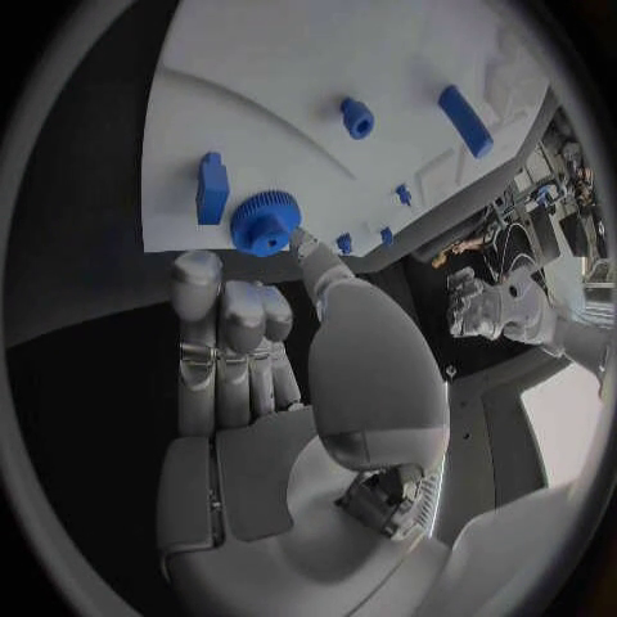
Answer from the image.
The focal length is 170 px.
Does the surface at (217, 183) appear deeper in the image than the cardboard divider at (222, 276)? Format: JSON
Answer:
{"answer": null}
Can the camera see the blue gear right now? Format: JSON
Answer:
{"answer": true}
